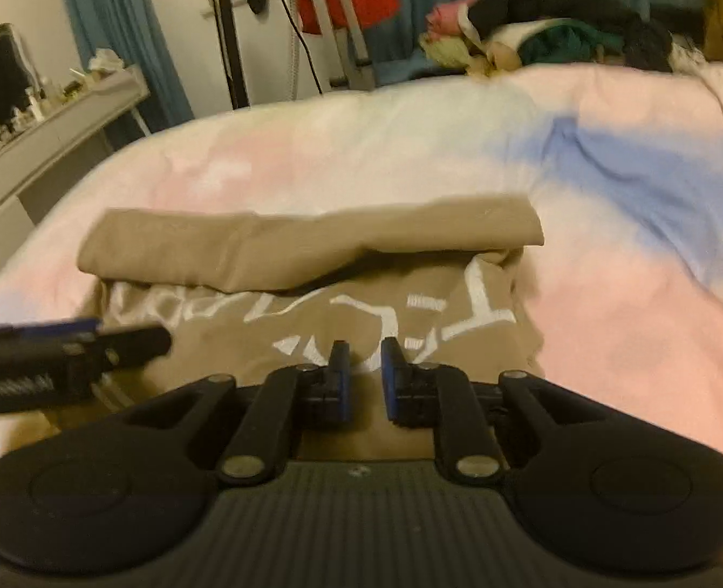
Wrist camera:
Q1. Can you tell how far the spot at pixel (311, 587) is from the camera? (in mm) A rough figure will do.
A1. 40 millimeters.

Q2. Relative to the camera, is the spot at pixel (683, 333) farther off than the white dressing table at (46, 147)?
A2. no

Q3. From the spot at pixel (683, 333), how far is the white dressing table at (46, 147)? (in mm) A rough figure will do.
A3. Close to 1747 millimeters.

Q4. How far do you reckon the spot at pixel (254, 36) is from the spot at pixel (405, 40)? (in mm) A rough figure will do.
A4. About 619 millimeters, straight-line.

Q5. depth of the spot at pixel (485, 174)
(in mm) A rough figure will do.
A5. 318 millimeters or so.

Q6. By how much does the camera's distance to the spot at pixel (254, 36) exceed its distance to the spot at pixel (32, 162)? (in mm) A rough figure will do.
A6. Close to 307 millimeters.

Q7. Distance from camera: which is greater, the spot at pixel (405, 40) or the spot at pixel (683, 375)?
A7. The more distant is the spot at pixel (405, 40).

